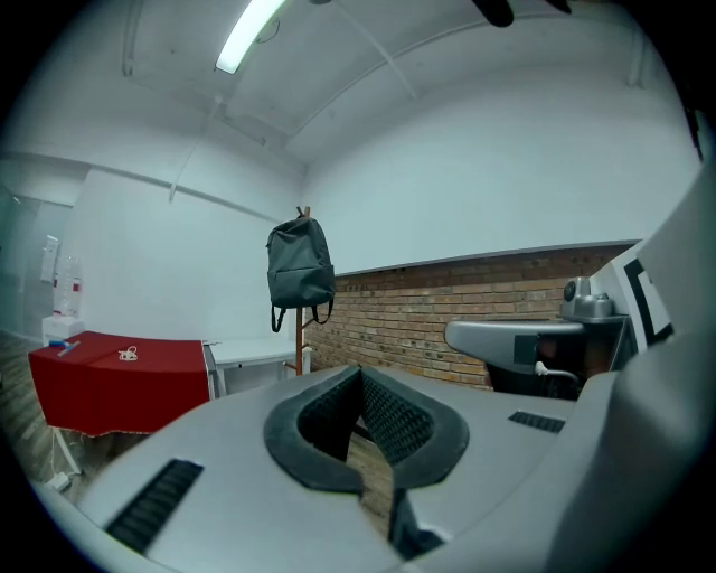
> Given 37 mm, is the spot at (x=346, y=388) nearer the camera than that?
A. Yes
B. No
B. No
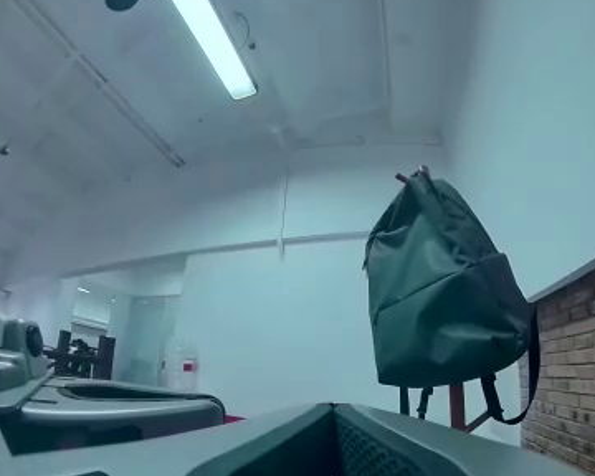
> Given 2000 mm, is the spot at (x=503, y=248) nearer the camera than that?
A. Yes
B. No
A. Yes
